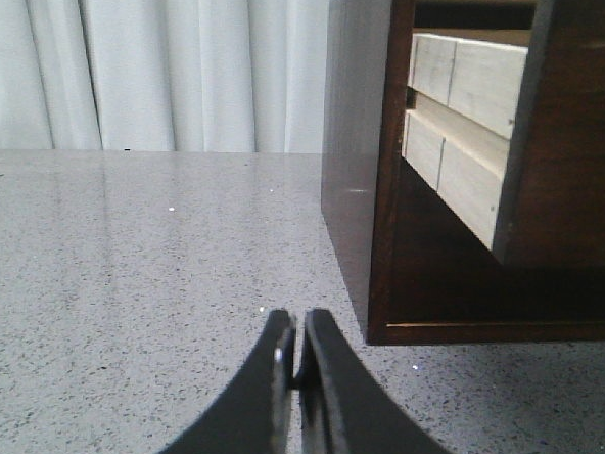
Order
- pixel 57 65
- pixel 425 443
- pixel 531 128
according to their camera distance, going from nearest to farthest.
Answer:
pixel 425 443, pixel 531 128, pixel 57 65

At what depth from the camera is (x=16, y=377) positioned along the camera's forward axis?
0.273 m

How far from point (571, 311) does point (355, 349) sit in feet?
0.430

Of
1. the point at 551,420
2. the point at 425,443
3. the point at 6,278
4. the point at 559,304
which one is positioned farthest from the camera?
the point at 6,278

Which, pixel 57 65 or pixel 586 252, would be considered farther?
pixel 57 65

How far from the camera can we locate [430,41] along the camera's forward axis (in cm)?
21.6

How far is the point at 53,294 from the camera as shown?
13.92 inches

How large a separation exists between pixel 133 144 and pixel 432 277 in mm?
584

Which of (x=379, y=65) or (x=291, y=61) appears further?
(x=291, y=61)

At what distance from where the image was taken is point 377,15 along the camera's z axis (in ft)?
0.865

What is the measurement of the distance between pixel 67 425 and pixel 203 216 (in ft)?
0.934

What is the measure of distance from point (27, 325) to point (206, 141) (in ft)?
1.545

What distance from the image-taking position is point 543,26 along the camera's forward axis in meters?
0.126

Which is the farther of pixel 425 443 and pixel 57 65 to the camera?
pixel 57 65

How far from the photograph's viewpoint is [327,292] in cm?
36.3

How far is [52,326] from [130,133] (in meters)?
0.480

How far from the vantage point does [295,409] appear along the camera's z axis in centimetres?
10.4

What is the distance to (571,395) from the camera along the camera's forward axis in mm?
269

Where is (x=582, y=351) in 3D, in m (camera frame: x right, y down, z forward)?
(0.165, 0.073, 0.304)

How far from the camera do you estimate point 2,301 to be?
0.345 m

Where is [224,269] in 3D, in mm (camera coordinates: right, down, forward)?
(-61, 33, 396)

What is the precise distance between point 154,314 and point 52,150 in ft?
1.710

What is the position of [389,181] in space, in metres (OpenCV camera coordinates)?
(0.047, -0.024, 0.268)
